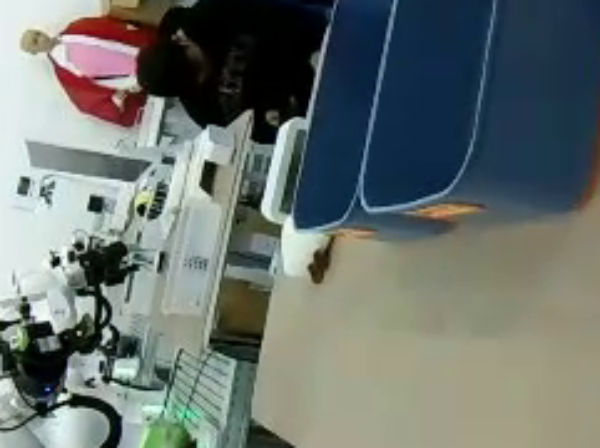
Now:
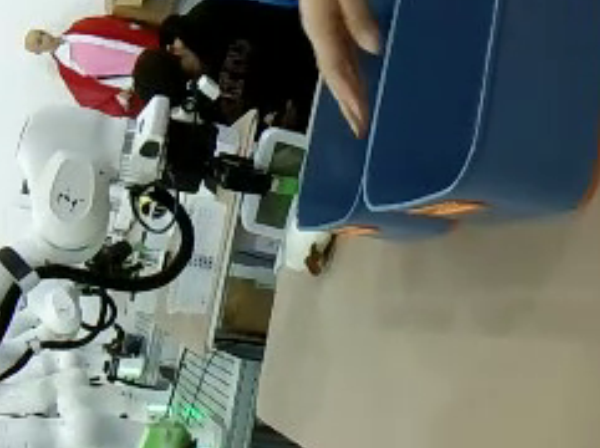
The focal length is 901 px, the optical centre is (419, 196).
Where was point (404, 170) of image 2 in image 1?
[401, 172]
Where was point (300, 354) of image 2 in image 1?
[296, 356]
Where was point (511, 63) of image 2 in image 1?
[508, 65]
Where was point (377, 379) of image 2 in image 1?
[373, 381]
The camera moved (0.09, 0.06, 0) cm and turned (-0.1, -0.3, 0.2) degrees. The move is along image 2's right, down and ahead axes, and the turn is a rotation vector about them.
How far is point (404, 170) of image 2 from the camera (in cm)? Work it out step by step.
In image 1: (401, 172)
Lens distortion: small
Without the rotation = (401, 172) rotated by (0.1, 0.3, -0.2) degrees = (406, 170)
Disparity in x = 406 - 404 = 2 px, too small to triangulate
Depth ~ 72.3 cm
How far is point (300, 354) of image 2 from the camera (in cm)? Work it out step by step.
In image 1: (296, 356)
Lens distortion: small
Without the rotation = (296, 356) rotated by (0.1, 0.3, -0.2) degrees = (301, 355)
Disparity in x = 301 - 300 = 1 px, too small to triangulate
Depth ~ 111.4 cm
